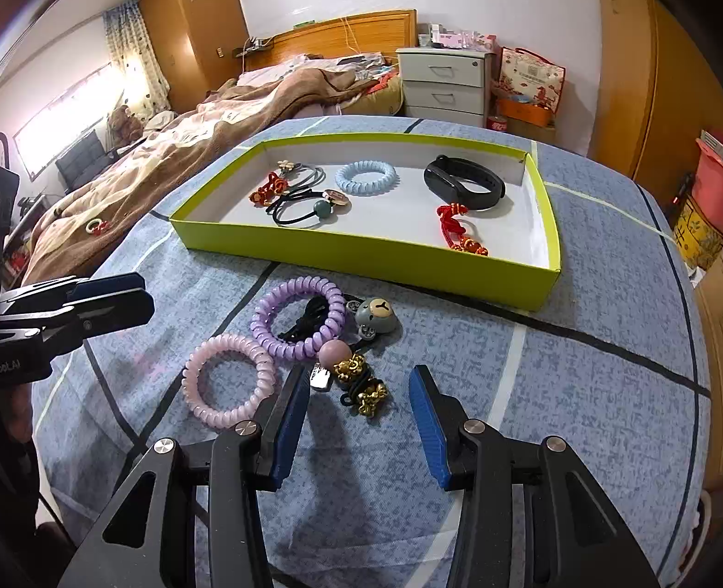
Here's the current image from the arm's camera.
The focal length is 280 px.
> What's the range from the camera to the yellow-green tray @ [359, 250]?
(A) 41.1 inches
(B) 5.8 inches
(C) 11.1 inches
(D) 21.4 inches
B
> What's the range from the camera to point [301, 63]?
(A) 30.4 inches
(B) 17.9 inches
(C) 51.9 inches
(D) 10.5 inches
C
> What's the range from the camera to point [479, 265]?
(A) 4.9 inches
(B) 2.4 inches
A
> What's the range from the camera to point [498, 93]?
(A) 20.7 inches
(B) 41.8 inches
B
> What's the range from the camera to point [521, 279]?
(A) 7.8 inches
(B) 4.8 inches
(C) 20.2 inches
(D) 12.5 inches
B
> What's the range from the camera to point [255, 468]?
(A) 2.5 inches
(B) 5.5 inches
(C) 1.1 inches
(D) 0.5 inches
A
